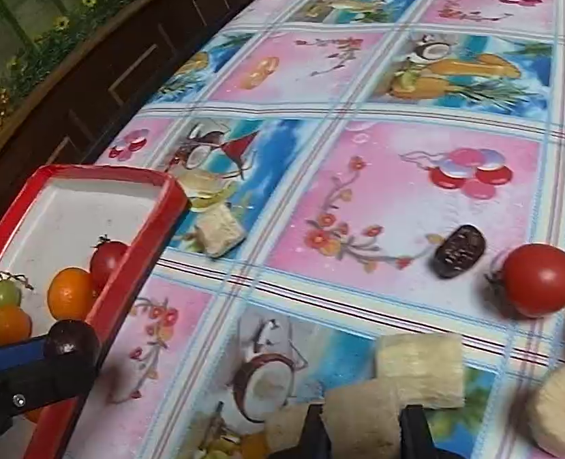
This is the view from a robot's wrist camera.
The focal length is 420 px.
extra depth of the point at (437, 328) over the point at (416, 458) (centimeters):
8.6
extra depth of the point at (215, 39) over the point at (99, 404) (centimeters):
23.4
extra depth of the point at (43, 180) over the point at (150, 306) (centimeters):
11.7
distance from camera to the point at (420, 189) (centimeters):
21.4
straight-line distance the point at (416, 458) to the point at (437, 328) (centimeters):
9.4
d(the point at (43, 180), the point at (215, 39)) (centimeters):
23.5
